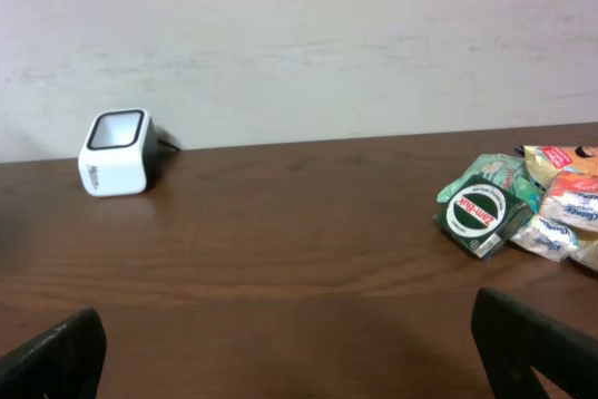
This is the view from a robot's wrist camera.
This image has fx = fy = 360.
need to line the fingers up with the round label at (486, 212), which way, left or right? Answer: The side of the gripper that the round label at (486, 212) is on is the right.
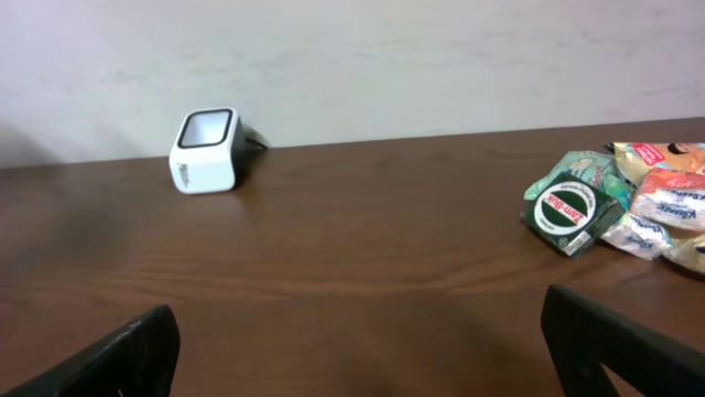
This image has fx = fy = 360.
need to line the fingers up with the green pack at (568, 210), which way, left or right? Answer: The side of the gripper that the green pack at (568, 210) is on is the right.
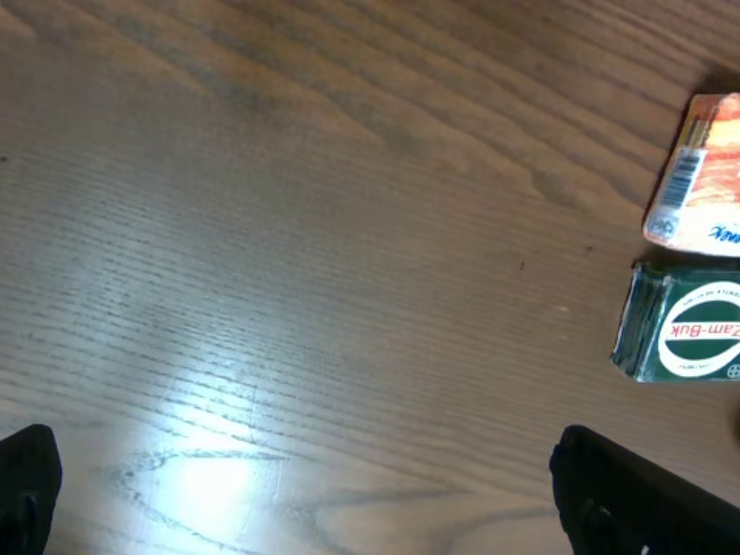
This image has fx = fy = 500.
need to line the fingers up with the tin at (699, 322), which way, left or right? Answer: The side of the gripper that the tin at (699, 322) is on is the right.
